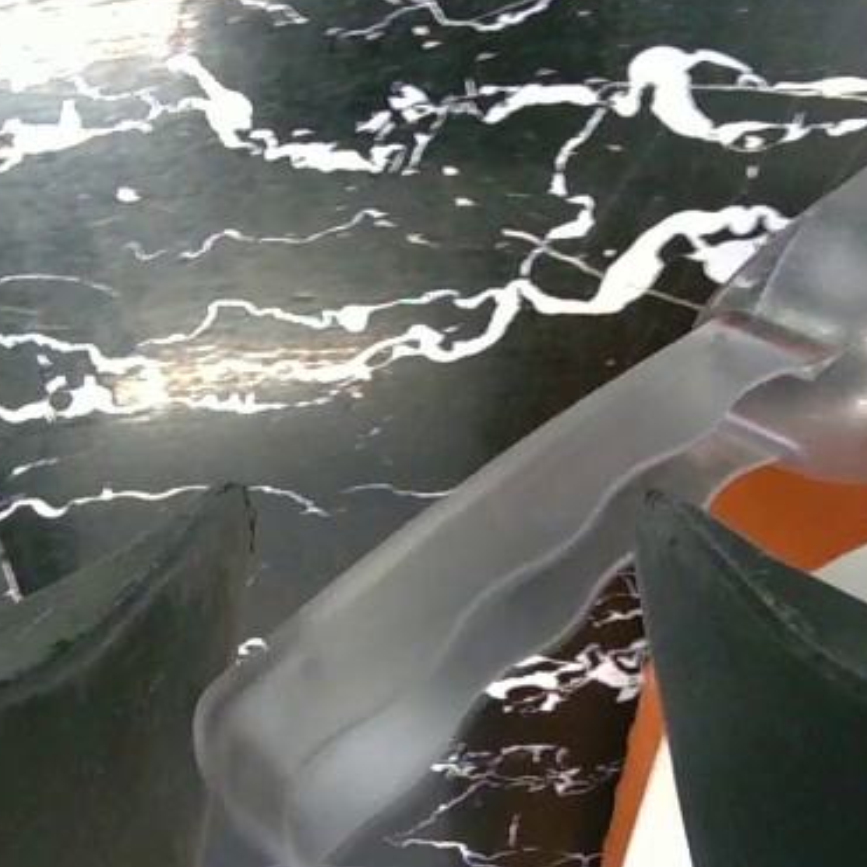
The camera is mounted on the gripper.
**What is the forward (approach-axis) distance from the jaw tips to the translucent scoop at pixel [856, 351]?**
64 mm.

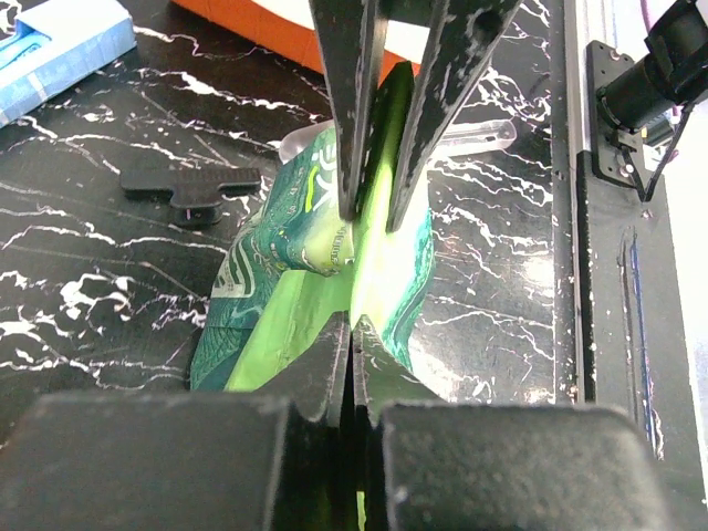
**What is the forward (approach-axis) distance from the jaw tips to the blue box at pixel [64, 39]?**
231 mm.

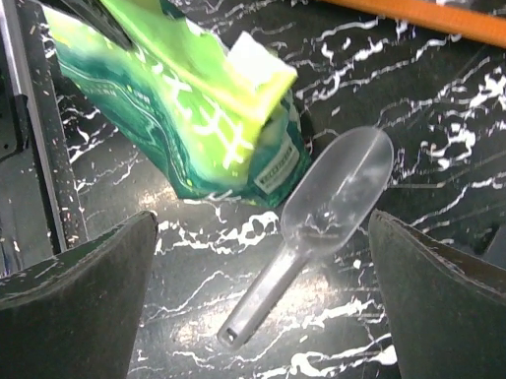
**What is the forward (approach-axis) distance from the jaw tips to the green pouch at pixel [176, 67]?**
77 mm.

